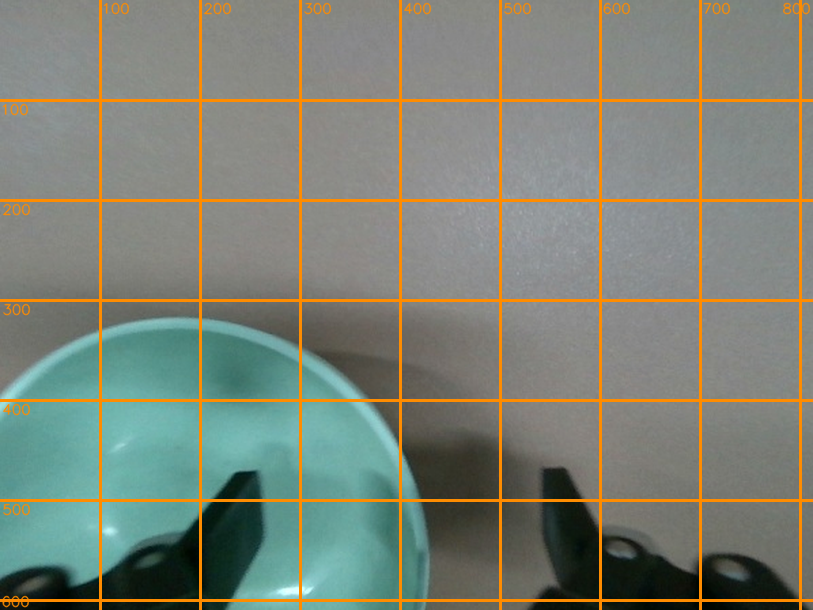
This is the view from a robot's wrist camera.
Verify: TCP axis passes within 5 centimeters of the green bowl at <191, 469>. Nope
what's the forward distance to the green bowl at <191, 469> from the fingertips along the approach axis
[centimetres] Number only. 2.7
